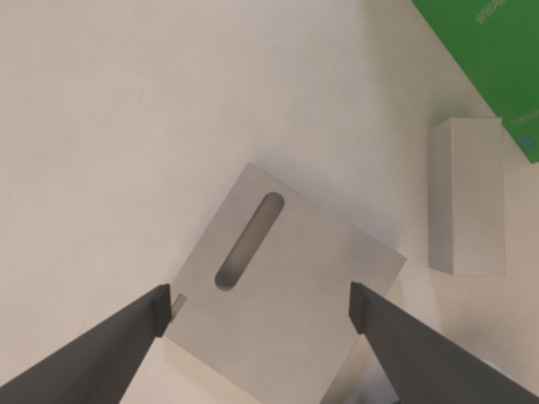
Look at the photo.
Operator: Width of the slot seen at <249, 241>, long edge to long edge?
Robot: 1.3 cm
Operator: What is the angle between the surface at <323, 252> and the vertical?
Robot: 90°
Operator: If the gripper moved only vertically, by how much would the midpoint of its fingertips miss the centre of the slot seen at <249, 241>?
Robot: 2.7 cm
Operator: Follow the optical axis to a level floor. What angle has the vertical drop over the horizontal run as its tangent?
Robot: 85°
